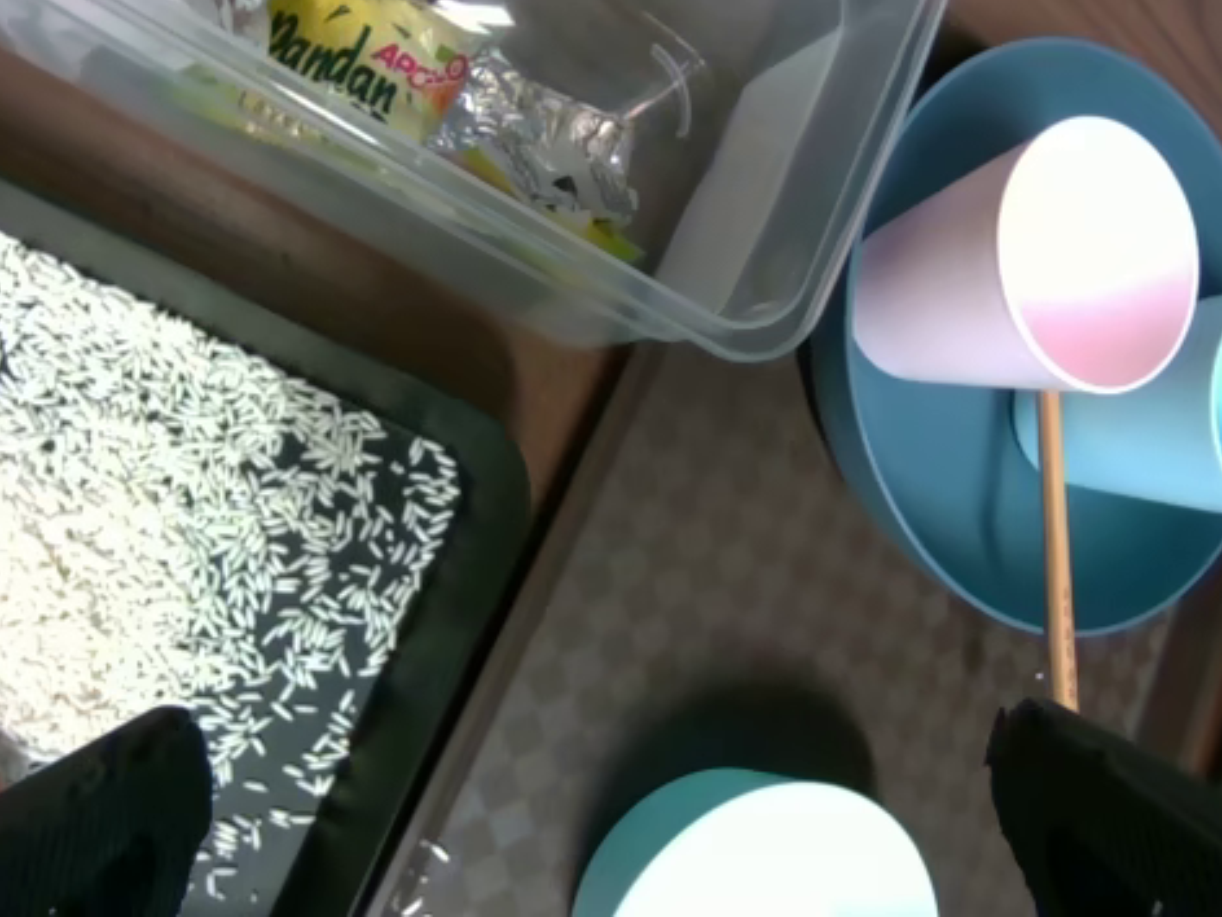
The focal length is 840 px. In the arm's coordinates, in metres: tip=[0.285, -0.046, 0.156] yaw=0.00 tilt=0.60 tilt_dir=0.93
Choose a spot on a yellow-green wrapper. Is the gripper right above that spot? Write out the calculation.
Yellow-green wrapper: pixel (368, 76)
Going straight down, the gripper lands at: (377, 572)
Offset right in the picture ≈ -0.006 m
Offset up in the picture ≈ 0.140 m
Picture right, in the arm's axes = (cos(yaw), sin(yaw)) = (cos(0.00), sin(0.00)) = (1.000, 0.000)
Picture up, in the arm's axes = (-sin(yaw), cos(yaw)) = (0.000, 1.000)
Move = offset right × picture right + offset up × picture up = -0.006 × (1.000, 0.000) + 0.140 × (0.000, 1.000) = (-0.006, 0.140) m
Target = tip + move = (0.285, -0.046) + (-0.006, 0.140) = (0.279, 0.094) m
Length of the move = √((-0.006)² + 0.140²) = 0.140 m
Lined up (within 0.02 m)? 0.140 ≥ 0.02, so no
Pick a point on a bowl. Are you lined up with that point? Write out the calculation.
Bowl: pixel (770, 853)
Going straight down, the gripper lands at: (377, 572)
Offset right in the picture ≈ 0.107 m
Offset up in the picture ≈ -0.081 m
Picture right, in the arm's axes = (cos(yaw), sin(yaw)) = (cos(0.00), sin(0.00)) = (1.000, 0.000)
Picture up, in the arm's axes = (-sin(yaw), cos(yaw)) = (0.000, 1.000)
Move = offset right × picture right + offset up × picture up = 0.107 × (1.000, 0.000) + (-0.081) × (0.000, 1.000) = (0.107, -0.081) m
Target = tip + move = (0.285, -0.046) + (0.107, -0.081) = (0.392, -0.127) m
Length of the move = √(0.107² + (-0.081)²) = 0.134 m
Lined up (within 0.02 m)? 0.134 ≥ 0.02, so no
